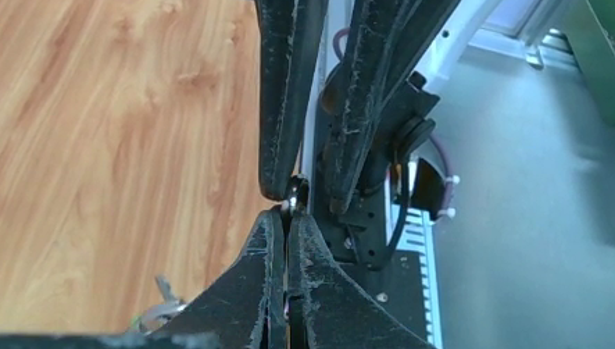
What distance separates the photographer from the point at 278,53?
0.127 metres

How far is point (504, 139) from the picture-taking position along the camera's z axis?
68.6 centimetres

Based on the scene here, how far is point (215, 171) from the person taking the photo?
1.815 feet

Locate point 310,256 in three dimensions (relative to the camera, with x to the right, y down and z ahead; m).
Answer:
(0.000, 0.015, 0.112)

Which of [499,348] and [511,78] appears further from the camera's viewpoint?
[511,78]

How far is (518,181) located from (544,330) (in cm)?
17.0

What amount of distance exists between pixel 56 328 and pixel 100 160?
0.511 feet

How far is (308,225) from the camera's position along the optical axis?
134 mm

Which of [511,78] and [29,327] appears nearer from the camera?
[29,327]

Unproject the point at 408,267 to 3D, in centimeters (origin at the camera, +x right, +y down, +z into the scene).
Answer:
(9.0, 8.3, 54.2)

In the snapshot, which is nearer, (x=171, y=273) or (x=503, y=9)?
(x=171, y=273)

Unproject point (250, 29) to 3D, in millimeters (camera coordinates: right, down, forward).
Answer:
(-66, -166, 684)

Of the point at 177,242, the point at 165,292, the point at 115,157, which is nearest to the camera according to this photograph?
the point at 165,292

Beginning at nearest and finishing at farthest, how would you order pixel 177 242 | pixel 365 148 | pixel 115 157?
pixel 365 148 < pixel 177 242 < pixel 115 157

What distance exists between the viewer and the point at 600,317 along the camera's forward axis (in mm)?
571

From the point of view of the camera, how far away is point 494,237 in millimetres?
595

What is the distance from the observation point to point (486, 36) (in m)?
0.792

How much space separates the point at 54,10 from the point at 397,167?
392 mm

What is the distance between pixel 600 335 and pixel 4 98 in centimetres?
58.6

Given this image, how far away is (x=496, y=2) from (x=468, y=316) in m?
0.267

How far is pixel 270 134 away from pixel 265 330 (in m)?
0.059

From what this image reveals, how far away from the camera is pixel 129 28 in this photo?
2.078ft

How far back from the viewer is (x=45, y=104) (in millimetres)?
543
